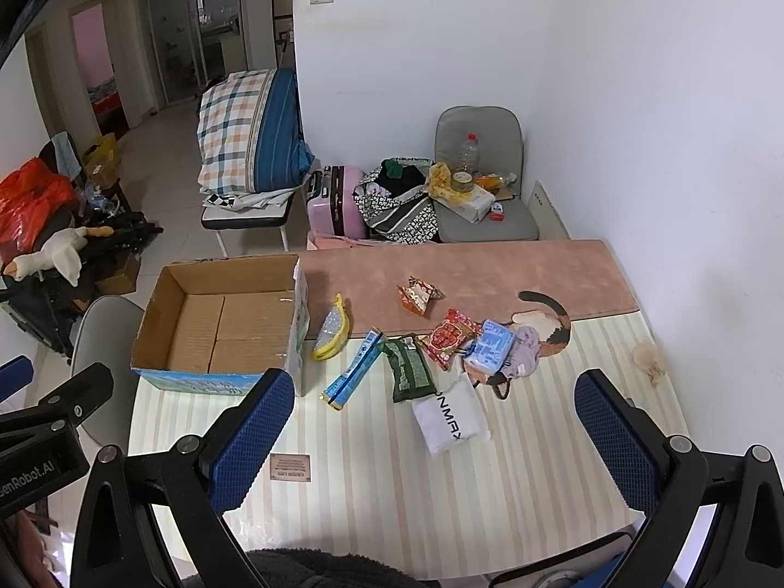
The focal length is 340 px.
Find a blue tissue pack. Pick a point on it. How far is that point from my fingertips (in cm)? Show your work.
Where the fingertips would meet: pixel (434, 369), depth ≈ 12.9 cm
Blue tissue pack: pixel (491, 346), depth ≈ 64.4 cm
Forward = object depth − fingertip depth = 64.4 − 12.9 = 51.5 cm
Right of the fingertips ≈ 11.6 cm
Down from the fingertips ≈ 10.1 cm
Total distance = √(forward² + right² + down²) = √(51.5² + 11.6² + 10.1²) = 53.7 cm
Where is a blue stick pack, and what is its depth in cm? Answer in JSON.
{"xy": [352, 376], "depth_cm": 59.7}
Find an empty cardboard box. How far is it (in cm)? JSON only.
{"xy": [224, 324], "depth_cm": 63.6}
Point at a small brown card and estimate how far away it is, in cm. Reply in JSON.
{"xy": [290, 466], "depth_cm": 49.0}
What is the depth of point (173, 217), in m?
1.854
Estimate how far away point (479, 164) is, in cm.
143.3
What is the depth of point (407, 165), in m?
1.491
